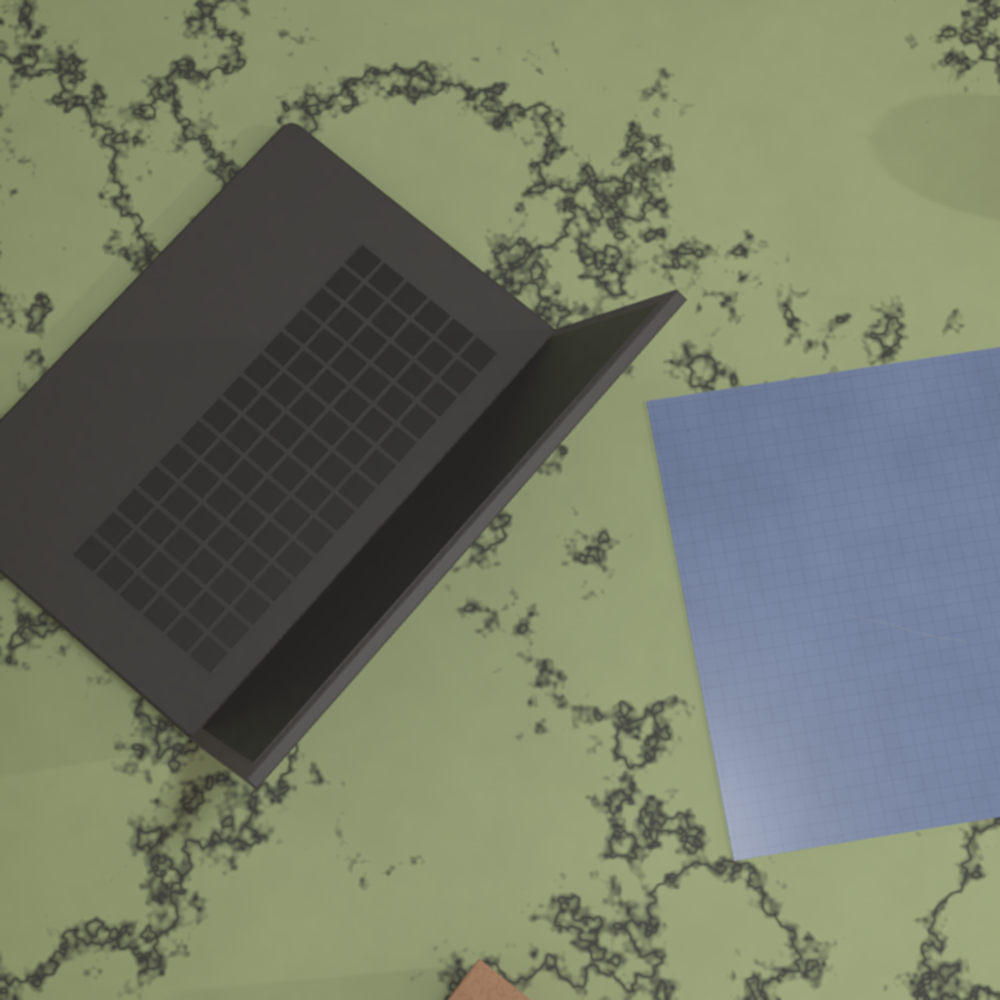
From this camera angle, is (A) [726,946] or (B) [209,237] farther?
(B) [209,237]

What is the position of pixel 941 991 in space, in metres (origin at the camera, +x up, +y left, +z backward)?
(-0.283, -0.254, -1.145)

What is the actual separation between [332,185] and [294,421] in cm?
15.8

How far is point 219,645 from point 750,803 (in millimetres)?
328

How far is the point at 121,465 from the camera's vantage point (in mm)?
1212

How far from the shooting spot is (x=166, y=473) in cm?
121.0

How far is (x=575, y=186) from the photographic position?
1.275 m

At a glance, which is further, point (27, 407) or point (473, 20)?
point (473, 20)

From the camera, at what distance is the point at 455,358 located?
123.1 centimetres

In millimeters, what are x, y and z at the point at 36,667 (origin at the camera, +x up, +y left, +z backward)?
(-100, 278, -1191)

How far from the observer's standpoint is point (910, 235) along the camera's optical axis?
4.158 ft

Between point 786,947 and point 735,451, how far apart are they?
300 mm

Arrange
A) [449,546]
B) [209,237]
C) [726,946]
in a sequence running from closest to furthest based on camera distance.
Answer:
[449,546], [726,946], [209,237]

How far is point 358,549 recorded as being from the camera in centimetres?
119.9

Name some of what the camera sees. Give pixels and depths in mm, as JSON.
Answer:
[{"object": "laptop", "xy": [285, 446], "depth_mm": 1214}]

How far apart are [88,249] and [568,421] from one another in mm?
399

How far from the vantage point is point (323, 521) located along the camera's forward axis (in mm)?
1203

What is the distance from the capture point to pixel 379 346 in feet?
4.041
